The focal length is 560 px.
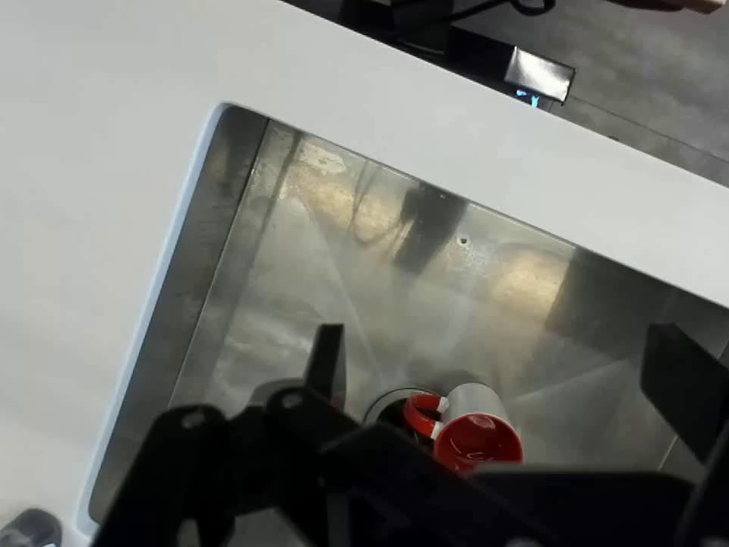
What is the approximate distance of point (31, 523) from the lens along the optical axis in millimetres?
527

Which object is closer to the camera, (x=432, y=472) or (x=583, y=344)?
(x=432, y=472)

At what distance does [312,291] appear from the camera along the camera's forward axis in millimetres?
641

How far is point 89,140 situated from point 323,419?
0.439 meters

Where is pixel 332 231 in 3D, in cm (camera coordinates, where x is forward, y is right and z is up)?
(62.7, -3.6, 4.7)

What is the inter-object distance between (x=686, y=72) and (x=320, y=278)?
112.6 cm

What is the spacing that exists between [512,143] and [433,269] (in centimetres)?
21.7

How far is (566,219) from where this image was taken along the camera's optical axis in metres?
0.437

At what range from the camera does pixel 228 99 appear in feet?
1.476

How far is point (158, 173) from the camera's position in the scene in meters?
0.466

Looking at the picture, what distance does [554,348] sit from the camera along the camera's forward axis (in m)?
0.622

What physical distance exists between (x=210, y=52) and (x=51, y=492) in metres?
0.421

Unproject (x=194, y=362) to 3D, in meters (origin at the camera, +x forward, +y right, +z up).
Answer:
(0.667, -0.200, -0.105)

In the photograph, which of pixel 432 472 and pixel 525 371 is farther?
pixel 525 371

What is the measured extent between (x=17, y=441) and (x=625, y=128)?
1.318m

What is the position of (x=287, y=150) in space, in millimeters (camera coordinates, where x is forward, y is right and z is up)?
(615, -84, 134)

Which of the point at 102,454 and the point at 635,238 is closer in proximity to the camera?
the point at 635,238

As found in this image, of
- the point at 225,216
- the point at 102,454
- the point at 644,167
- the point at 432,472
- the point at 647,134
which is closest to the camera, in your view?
the point at 432,472

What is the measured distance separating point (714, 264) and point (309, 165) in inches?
15.82

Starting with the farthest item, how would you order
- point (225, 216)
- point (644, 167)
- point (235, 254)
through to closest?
point (235, 254) > point (225, 216) > point (644, 167)

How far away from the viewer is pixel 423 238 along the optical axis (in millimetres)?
619

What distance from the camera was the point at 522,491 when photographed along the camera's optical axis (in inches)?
3.53

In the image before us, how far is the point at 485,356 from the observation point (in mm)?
634
